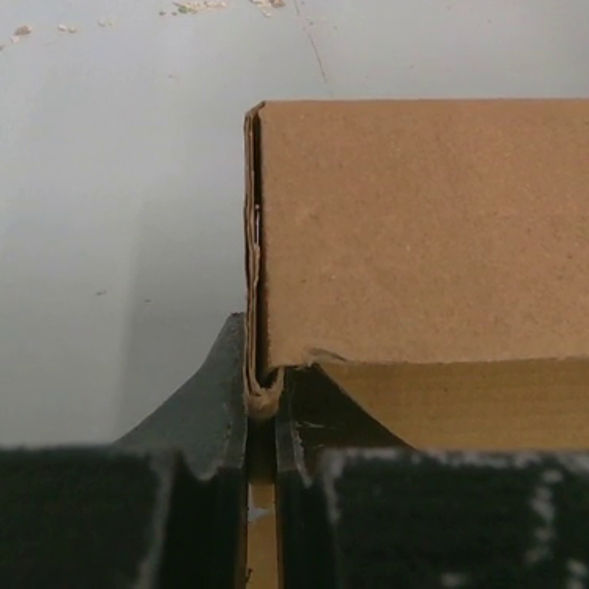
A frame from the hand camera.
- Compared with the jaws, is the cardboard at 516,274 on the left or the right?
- Right.
